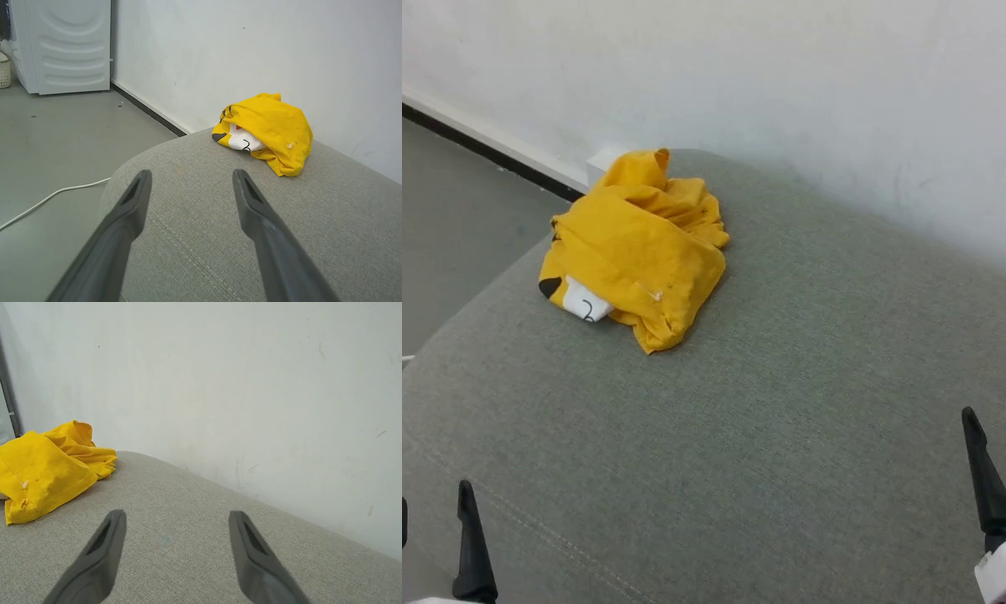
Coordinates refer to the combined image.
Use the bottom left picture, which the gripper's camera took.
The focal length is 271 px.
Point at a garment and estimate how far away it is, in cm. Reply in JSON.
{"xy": [43, 470], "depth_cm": 38.4}
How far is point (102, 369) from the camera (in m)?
0.835
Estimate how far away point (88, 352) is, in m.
0.858
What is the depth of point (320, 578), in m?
0.289
